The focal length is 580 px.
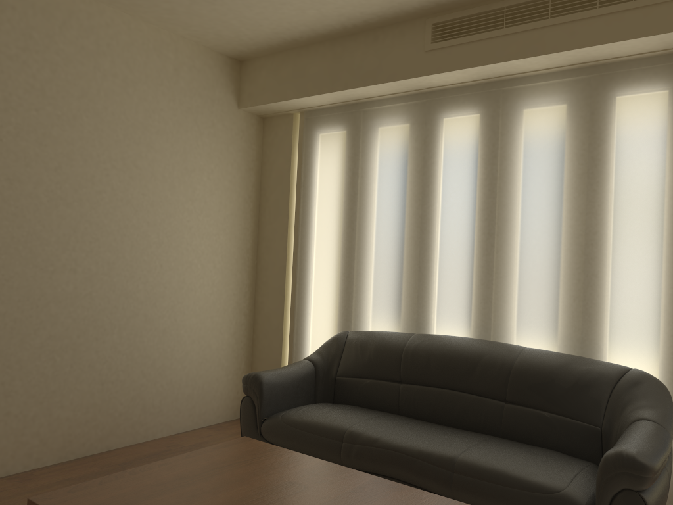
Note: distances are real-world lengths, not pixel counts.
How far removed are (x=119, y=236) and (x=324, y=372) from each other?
5.55ft

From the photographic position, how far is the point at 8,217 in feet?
11.3

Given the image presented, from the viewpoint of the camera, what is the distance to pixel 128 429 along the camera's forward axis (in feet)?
13.5

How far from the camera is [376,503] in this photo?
2.12 m

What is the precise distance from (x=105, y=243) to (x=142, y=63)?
4.28 feet

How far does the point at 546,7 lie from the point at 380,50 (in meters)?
1.10

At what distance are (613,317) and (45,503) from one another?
2941 mm

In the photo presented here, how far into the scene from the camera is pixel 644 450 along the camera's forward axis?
2.40 metres

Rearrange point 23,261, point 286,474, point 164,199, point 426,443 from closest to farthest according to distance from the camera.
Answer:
point 286,474, point 426,443, point 23,261, point 164,199

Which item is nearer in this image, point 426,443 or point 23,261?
point 426,443

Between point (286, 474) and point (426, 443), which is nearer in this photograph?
point (286, 474)

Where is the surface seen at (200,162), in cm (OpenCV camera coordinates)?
(-106, -70, 456)

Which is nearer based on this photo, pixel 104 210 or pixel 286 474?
pixel 286 474

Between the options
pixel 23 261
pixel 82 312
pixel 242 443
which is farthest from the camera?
pixel 82 312

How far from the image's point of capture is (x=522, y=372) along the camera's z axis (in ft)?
10.6

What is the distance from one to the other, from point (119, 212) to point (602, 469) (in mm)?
3264

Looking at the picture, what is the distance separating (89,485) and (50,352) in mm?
1741

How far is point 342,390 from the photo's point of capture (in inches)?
153

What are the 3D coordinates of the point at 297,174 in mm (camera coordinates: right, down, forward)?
(-325, -647, 4841)

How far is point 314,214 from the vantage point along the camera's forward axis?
15.4ft

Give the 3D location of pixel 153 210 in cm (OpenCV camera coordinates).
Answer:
(-133, -30, 423)

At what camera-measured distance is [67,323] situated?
3.73m

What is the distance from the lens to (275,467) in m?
2.45
